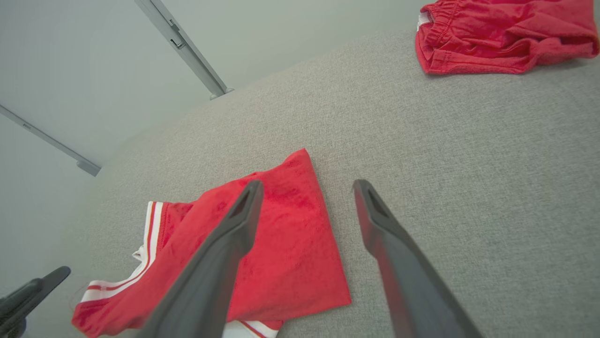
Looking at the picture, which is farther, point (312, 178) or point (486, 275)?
point (312, 178)

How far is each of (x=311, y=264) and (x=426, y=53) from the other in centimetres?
27.1

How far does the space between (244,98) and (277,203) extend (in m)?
0.28

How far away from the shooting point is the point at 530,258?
0.15m

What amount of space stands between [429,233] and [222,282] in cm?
16.6

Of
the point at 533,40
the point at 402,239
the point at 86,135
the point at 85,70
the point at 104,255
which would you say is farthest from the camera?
the point at 86,135

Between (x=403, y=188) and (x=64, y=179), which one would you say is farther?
(x=64, y=179)

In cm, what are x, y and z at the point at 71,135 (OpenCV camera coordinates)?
(-108.1, -15.6, 105.2)

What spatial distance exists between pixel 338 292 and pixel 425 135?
159 millimetres

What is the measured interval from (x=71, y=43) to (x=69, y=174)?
0.73m

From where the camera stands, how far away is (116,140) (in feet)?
3.53

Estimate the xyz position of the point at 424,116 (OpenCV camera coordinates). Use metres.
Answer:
(0.124, -0.052, 0.230)

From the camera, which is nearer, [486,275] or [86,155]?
[486,275]

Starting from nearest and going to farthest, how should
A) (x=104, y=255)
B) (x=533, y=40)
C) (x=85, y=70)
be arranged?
(x=533, y=40) < (x=104, y=255) < (x=85, y=70)

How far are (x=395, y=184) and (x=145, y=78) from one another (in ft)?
3.08

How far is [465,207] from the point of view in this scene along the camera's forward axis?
17.5cm

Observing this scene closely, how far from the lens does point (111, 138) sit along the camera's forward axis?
41.93 inches

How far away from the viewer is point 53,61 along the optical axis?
2.444 ft

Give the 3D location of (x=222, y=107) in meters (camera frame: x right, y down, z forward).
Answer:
(-0.149, -0.117, 0.443)

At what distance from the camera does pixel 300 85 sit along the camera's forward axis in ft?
1.19

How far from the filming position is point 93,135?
41.26 inches

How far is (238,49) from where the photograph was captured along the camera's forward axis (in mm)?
727

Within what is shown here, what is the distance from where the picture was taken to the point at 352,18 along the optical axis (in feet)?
2.09
